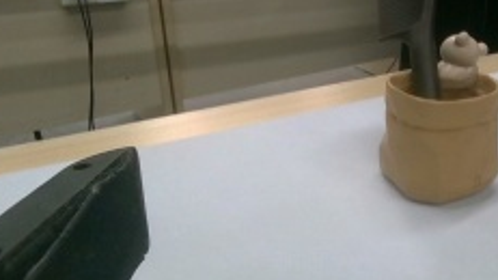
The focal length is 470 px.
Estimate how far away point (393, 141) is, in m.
0.315
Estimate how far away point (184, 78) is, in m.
1.496
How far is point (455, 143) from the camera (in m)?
0.296
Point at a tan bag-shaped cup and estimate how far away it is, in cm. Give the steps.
Position in the image: (440, 143)
Opposite edges: (385, 137), (497, 140)
Span in the image = √((497 - 385)² + (140 - 137)²) = 112 px
Physical span ≈ 7.4 cm
Depth = focal length × physical span / span in the image = 470 × 7.4 / 112 = 31.1 cm
